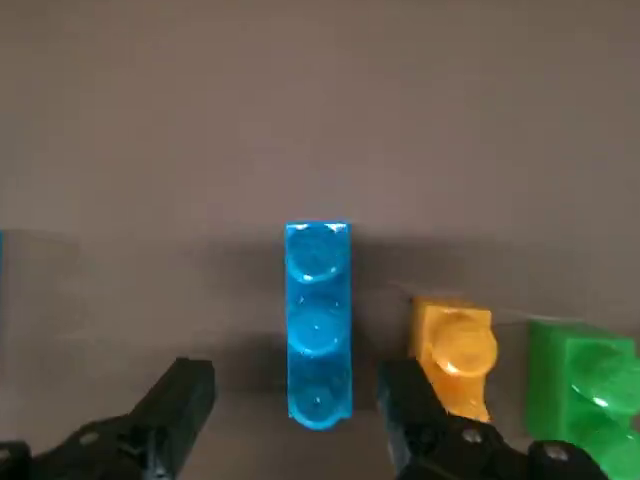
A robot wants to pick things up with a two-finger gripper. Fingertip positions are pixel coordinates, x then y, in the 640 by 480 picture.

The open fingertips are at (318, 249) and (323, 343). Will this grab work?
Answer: No

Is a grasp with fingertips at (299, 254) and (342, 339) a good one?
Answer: No

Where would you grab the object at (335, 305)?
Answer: [[271, 313], [371, 313]]

